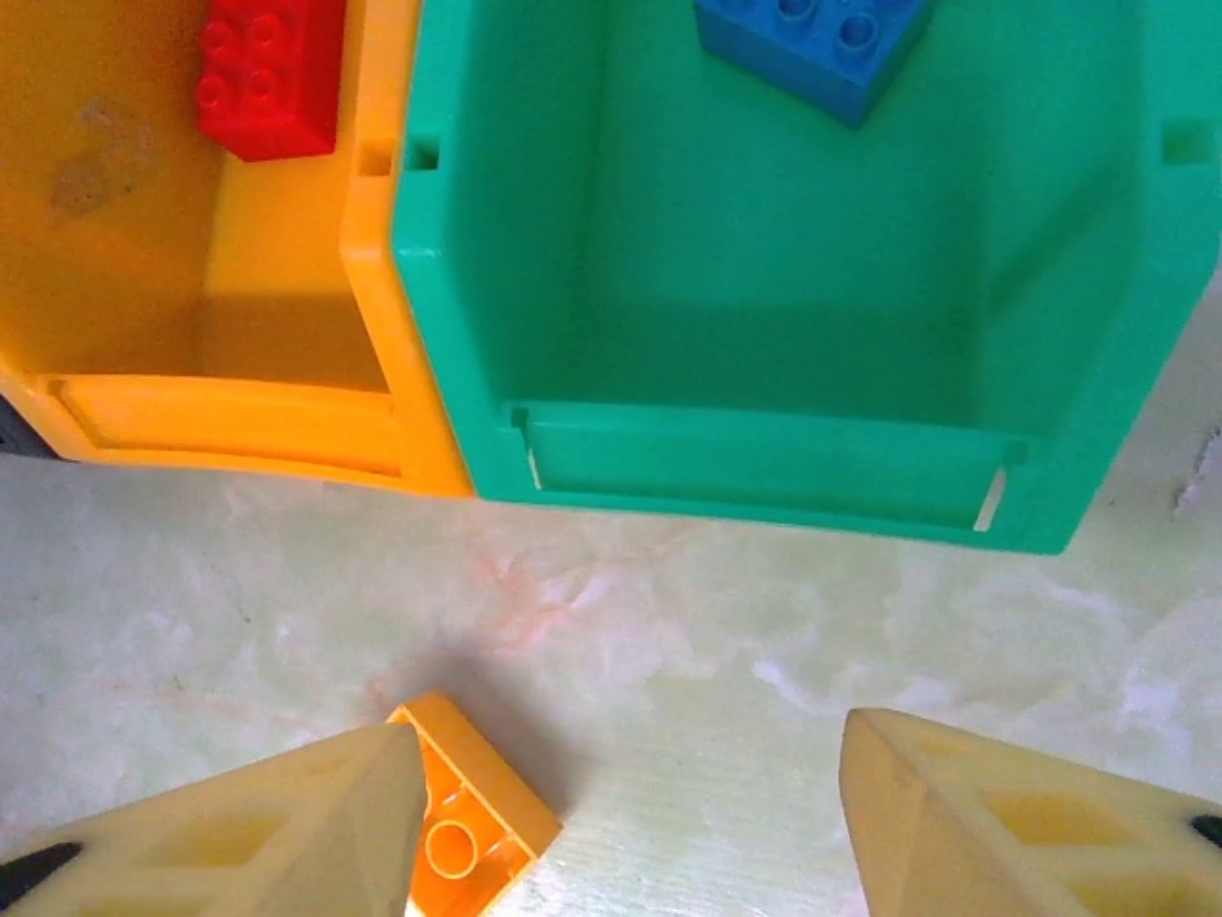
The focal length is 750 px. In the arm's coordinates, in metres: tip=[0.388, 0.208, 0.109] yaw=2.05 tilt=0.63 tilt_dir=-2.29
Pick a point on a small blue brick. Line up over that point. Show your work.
Small blue brick: at (812, 42)
Spot straight below the gripper: (725, 660)
Offset right in the picture ~ 0.030 m
Offset up in the picture ~ 0.142 m
Picture right, in the arm's axes = (cos(yaw), sin(yaw)) = (cos(2.05), sin(2.05)) = (-0.461, 0.887)
Picture up, in the arm's axes = (-sin(yaw), cos(yaw)) = (-0.887, -0.461)
Move = offset right * picture right + offset up * picture up = 0.030 * (-0.461, 0.887) + 0.142 * (-0.887, -0.461) = (-0.140, -0.039) m
Target = tip + move = (0.388, 0.208) + (-0.140, -0.039) = (0.248, 0.169) m
Length of the move = sqrt((-0.140)**2 + (-0.039)**2) = 0.145 m
Already lined up (within 0.02 m)? 0.145 >= 0.02, so no
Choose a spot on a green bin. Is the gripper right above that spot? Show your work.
Green bin: at (764, 459)
Spot straight below the gripper: (725, 660)
Offset right in the picture ~ 0.015 m
Offset up in the picture ~ 0.043 m
Picture right, in the arm's axes = (cos(yaw), sin(yaw)) = (cos(2.05), sin(2.05)) = (-0.461, 0.887)
Picture up, in the arm's axes = (-sin(yaw), cos(yaw)) = (-0.887, -0.461)
Move = offset right * picture right + offset up * picture up = 0.015 * (-0.461, 0.887) + 0.043 * (-0.887, -0.461) = (-0.045, -0.007) m
Target = tip + move = (0.388, 0.208) + (-0.045, -0.007) = (0.343, 0.201) m
Length of the move = sqrt((-0.045)**2 + (-0.007)**2) = 0.046 m
Lined up (within 0.02 m)? 0.046 >= 0.02, so no
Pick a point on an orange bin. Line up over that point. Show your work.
Orange bin: at (210, 411)
Spot straight below the gripper: (725, 660)
Offset right in the picture ~ -0.112 m
Offset up in the picture ~ 0.062 m
Picture right, in the arm's axes = (cos(yaw), sin(yaw)) = (cos(2.05), sin(2.05)) = (-0.461, 0.887)
Picture up, in the arm's axes = (-sin(yaw), cos(yaw)) = (-0.887, -0.461)
Move = offset right * picture right + offset up * picture up = -0.112 * (-0.461, 0.887) + 0.062 * (-0.887, -0.461) = (-0.003, -0.128) m
Target = tip + move = (0.388, 0.208) + (-0.003, -0.128) = (0.385, 0.080) m
Length of the move = sqrt((-0.003)**2 + (-0.128)**2) = 0.128 m
Already lined up (within 0.02 m)? 0.128 >= 0.02, so no
